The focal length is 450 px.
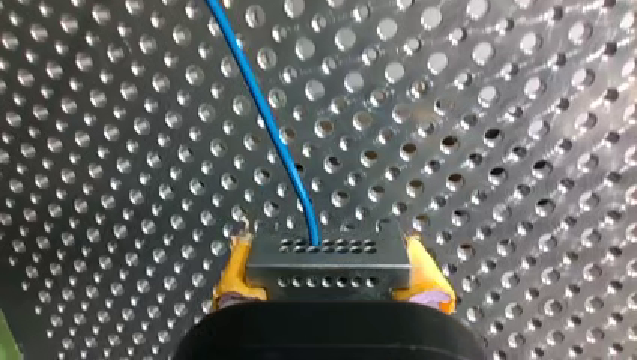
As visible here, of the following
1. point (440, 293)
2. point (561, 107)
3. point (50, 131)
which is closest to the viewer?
point (440, 293)

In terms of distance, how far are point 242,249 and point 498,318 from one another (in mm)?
184

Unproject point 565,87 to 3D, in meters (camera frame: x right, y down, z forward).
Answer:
(0.110, -0.047, 0.205)

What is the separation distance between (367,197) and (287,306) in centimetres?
16.1

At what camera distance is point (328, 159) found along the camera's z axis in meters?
0.239

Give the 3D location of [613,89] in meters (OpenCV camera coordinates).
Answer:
(0.130, -0.046, 0.201)

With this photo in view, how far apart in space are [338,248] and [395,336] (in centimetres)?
4.2

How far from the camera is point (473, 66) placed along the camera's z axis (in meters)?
0.208

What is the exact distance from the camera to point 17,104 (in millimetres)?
262

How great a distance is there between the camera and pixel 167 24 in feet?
0.749

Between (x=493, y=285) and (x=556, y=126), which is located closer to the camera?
(x=556, y=126)

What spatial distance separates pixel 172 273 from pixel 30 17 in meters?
0.163

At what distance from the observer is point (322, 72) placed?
22.2 cm

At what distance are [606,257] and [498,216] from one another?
57 millimetres

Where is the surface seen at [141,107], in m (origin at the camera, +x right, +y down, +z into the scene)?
(-0.097, -0.047, 0.247)

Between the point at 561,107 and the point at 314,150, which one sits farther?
the point at 314,150

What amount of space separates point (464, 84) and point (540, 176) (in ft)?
0.193

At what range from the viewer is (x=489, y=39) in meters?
0.203

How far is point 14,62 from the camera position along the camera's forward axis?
252 millimetres

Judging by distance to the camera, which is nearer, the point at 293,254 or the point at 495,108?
the point at 293,254

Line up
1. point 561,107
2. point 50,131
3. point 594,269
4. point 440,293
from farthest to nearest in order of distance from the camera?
point 50,131 > point 594,269 > point 561,107 > point 440,293

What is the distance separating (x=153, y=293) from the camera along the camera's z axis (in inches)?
11.59

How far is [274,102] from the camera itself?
23.3 cm
